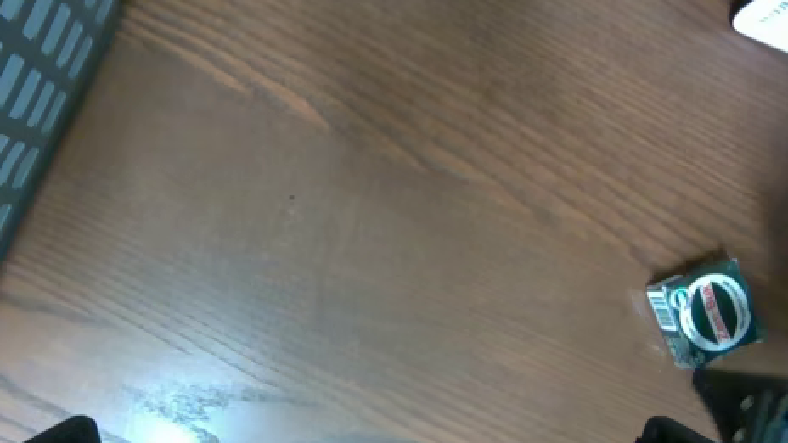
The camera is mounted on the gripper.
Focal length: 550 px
If the robot turns its camera a little to the right, does the teal packet located at (702, 302) move toward the middle of the view?

yes

Cutting the print down the middle and keeping only the right piece, would you still have most of the teal packet located at (702, 302)?

yes

